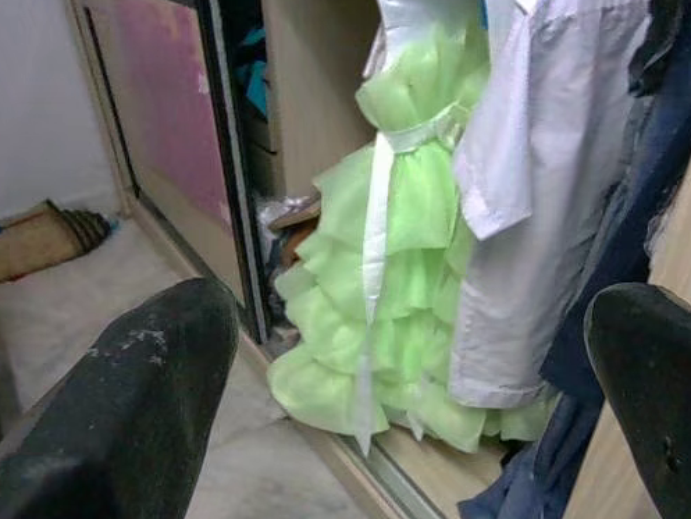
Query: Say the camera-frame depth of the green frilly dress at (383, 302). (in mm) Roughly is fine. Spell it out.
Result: Seven hundred twenty-one millimetres
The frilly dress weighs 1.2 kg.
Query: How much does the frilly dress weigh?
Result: The frilly dress weighs 1.2 kg.
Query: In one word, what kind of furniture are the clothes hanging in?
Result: Wardrobe
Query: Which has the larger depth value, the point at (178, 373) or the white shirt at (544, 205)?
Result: The white shirt at (544, 205)
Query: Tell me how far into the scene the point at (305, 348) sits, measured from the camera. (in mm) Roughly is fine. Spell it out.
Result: Seven hundred ninety-five millimetres
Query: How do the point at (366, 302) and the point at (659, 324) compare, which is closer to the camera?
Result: The point at (659, 324)
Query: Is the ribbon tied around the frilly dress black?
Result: No, the ribbon is white.
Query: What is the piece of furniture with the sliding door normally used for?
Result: Storing clothes
